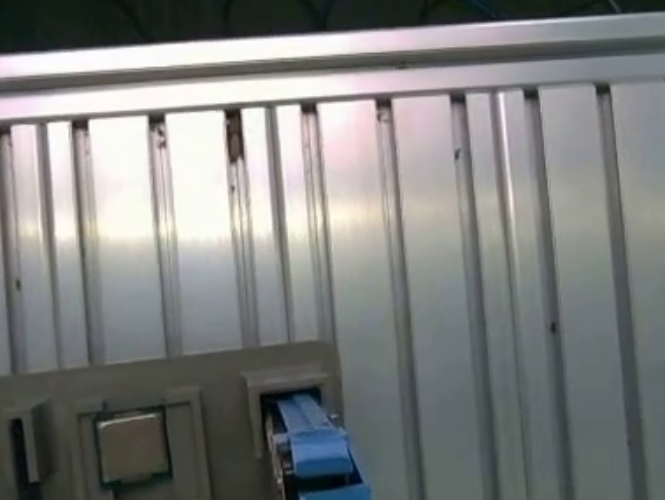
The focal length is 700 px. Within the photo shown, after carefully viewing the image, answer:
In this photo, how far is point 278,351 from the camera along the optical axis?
13.80 inches

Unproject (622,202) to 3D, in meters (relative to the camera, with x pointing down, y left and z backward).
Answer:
(-0.025, -0.155, -0.391)

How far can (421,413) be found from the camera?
14.42 inches

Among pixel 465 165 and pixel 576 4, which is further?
pixel 576 4

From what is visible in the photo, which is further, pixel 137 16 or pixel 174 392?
pixel 137 16

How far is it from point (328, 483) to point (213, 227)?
18.8 centimetres

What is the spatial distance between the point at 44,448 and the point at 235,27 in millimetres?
1027

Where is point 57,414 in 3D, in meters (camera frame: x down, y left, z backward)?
(0.082, 0.137, -0.332)

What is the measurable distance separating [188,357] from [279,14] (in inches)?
39.73

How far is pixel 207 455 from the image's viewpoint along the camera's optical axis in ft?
1.114

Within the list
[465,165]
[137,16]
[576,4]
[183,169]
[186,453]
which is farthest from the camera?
[576,4]

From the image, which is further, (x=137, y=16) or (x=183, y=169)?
(x=137, y=16)

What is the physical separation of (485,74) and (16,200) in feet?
0.840

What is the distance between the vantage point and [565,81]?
390mm

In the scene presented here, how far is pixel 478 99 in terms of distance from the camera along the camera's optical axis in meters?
0.384

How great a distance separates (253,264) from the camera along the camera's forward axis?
1.185 ft

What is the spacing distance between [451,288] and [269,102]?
0.137 meters

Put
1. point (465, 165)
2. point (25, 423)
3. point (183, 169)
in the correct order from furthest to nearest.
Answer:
point (465, 165) → point (183, 169) → point (25, 423)

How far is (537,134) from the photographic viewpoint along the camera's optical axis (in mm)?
391

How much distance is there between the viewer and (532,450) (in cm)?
37.4

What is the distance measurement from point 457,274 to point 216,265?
4.98 inches

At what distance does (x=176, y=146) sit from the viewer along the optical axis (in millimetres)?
361

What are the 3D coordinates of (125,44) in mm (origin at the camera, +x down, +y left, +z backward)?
(-357, 360, -1199)
